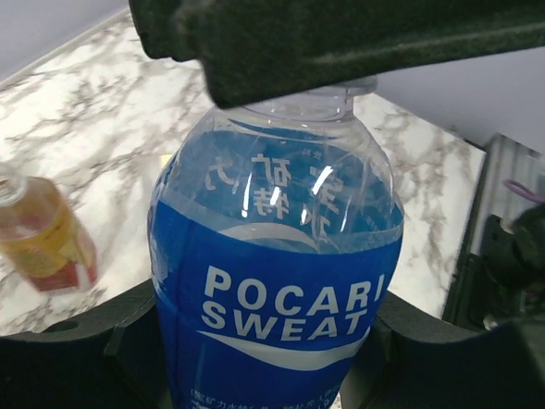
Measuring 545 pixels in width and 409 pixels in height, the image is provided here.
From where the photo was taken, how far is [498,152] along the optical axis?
0.669m

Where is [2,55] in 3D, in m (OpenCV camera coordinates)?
(-0.400, -0.221, 0.547)

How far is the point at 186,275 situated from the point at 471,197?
25.16 inches

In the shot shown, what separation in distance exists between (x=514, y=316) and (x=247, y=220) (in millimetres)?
558

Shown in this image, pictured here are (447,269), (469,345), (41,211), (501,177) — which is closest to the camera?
(469,345)

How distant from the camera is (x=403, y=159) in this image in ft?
2.029

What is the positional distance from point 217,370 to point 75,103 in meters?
0.589

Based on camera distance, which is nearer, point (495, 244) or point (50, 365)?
point (50, 365)

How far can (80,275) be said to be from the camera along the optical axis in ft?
1.249

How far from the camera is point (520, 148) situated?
2.234 feet

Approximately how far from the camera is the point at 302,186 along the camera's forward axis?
6.7 centimetres

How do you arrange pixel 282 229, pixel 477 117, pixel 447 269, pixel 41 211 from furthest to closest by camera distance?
pixel 477 117 > pixel 447 269 > pixel 41 211 > pixel 282 229

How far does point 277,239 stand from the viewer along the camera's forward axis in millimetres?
62

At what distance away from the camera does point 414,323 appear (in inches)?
2.95

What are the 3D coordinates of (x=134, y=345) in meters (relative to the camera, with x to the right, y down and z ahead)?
(-0.029, 0.030, 0.077)

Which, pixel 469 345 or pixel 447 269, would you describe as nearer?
pixel 469 345

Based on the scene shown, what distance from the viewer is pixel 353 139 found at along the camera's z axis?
2.98 inches

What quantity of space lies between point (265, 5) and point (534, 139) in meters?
0.798

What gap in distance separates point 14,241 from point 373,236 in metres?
0.319

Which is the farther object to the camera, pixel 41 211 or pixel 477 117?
pixel 477 117

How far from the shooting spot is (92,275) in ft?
1.321

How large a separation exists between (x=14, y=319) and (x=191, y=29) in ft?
1.485

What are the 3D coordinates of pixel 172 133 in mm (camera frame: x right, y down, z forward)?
(-151, -107, 555)
